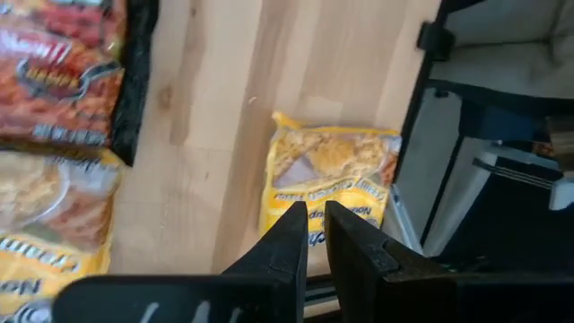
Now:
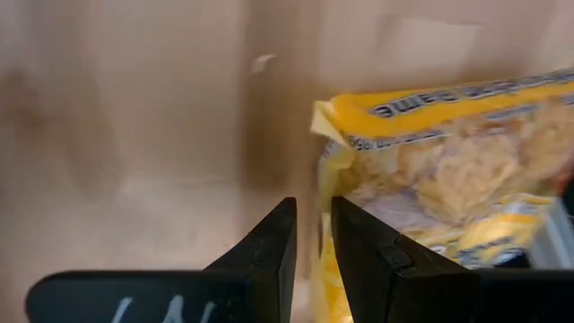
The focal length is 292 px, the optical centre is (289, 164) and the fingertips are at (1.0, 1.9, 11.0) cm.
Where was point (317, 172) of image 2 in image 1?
[268, 144]
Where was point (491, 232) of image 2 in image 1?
[355, 199]
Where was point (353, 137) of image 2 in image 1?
[286, 126]
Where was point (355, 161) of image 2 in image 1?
[284, 137]
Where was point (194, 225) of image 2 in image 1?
[209, 166]
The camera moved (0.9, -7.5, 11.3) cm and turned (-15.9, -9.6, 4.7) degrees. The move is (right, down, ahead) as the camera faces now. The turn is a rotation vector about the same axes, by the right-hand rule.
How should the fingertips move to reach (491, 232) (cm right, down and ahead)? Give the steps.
Match in image 1: (355, 199)
Lens distortion: small
With the camera's turn undone = (355, 199) rotated by (15.9, 9.6, -4.7) degrees = (409, 109)
Shift in y = 109 - 232 = -123 px
Pixels from centre = 109 - 164 = -55 px
Depth = (focal length · move down - pixels from centre · move ahead) / shift = (292 · (-7.5) - (-55) · 11.3) / (-123) = (-2190 - (-621.5)) / (-123) = -1568.5 / (-123) = 12.8 cm
Right of the camera = (x - centre x) · depth / focal length = (491 - 289) · 12.8 / 292 = 8.9 cm
Down from the camera = (y - centre y) · depth / focal length = (232 - 164) · 12.8 / 292 = 3.0 cm
Offset = (right, down, depth) - fingertips = (8.9, 3.0, 12.8) - (1.0, 1.9, 11.0) = (7.9, 1.1, 1.8) cm
Is that point where the fingertips would close? no
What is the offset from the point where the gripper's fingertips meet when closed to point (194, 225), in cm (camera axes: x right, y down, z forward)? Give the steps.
Match in image 1: (209, 166)
Lens distortion: small
With the camera's turn undone = (209, 166) rotated by (15.9, 9.6, -4.7) degrees = (255, 89)
Shift in y = 89 - 225 = -136 px
Pixels from centre = 89 - 164 = -75 px
Depth = (focal length · move down - pixels from centre · move ahead) / shift = (292 · (-7.5) - (-75) · 11.3) / (-136) = (-2190 - (-847.5)) / (-136) = -1342.5 / (-136) = 9.9 cm
Right of the camera = (x - centre x) · depth / focal length = (194 - 289) · 9.9 / 292 = -3.2 cm
Down from the camera = (y - centre y) · depth / focal length = (225 - 164) · 9.9 / 292 = 2.1 cm
Offset = (right, down, depth) - fingertips = (-3.2, 2.1, 9.9) - (1.0, 1.9, 11.0) = (-4.2, 0.2, -1.1) cm
Is that point where the fingertips would close? maybe
